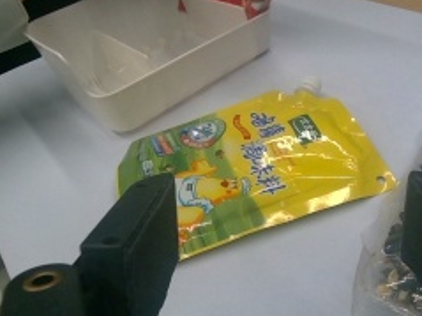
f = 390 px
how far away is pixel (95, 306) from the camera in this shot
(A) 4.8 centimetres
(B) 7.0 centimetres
B
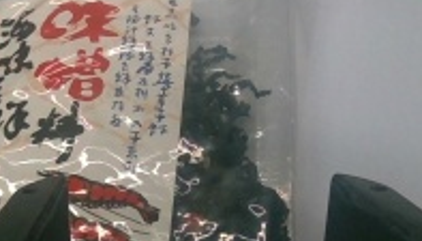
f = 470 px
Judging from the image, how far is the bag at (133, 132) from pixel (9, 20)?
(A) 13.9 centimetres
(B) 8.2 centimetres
B
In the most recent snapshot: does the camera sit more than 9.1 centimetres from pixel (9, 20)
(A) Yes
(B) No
A
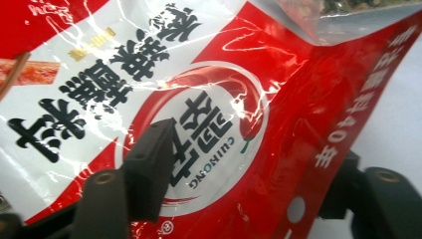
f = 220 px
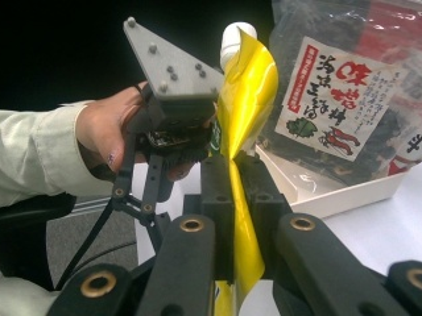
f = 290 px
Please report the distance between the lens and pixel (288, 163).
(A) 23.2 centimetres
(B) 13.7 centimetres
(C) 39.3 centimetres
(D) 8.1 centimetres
C
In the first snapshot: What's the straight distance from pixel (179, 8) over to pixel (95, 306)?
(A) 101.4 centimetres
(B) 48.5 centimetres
B
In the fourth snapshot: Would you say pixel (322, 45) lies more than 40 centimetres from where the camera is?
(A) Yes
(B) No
B
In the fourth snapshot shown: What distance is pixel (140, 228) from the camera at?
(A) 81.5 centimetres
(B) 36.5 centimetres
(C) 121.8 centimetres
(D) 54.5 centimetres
B
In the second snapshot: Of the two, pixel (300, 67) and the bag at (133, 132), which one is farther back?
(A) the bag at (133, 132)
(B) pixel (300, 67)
B
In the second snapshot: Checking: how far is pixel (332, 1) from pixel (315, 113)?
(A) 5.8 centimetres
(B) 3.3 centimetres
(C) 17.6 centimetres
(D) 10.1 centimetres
A
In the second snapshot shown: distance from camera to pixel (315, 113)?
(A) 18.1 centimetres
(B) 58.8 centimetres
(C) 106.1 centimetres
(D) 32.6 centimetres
A
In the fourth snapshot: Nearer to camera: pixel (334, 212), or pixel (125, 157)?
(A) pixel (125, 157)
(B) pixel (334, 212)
A
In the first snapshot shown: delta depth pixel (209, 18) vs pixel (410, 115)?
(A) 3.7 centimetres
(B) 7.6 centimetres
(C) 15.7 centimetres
C
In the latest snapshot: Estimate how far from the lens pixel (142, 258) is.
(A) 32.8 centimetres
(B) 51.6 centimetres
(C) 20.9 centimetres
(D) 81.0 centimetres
A
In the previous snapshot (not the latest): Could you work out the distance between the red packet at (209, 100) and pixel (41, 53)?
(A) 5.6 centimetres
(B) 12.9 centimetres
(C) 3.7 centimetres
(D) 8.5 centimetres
D
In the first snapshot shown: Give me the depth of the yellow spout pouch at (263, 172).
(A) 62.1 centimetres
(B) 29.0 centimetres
B
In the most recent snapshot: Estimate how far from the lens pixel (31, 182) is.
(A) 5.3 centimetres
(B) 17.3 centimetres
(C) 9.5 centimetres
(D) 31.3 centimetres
D
